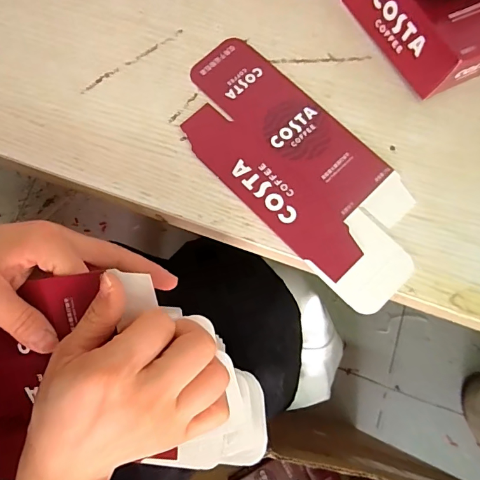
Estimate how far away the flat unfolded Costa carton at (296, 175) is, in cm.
28.8
